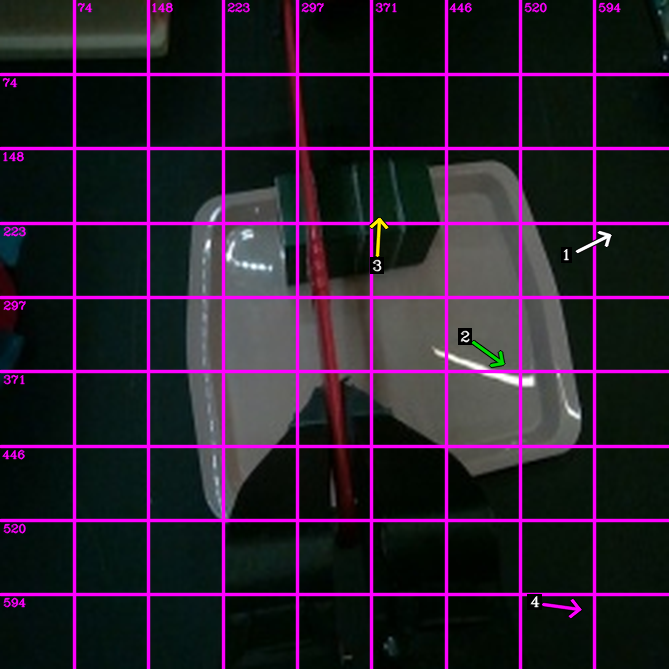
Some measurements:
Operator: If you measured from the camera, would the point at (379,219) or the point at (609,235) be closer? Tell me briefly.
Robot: The point at (379,219), I think.
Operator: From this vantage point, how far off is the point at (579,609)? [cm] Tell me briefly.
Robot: Looks like 24.3 cm.
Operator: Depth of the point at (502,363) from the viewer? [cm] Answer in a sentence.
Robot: It's roughly 27.4 cm from the lens.
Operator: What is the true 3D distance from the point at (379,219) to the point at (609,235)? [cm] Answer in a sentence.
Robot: I'd say 18.3 cm.
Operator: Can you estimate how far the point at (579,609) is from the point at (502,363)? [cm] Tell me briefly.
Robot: approx 11.7 cm
